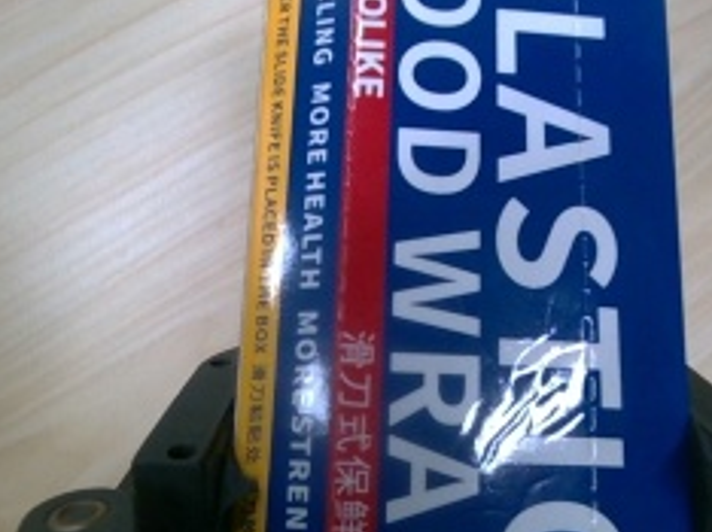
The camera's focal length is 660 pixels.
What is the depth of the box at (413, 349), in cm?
8.2
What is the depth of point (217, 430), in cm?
8.0
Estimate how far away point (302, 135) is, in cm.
8.7
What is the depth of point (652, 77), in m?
0.091
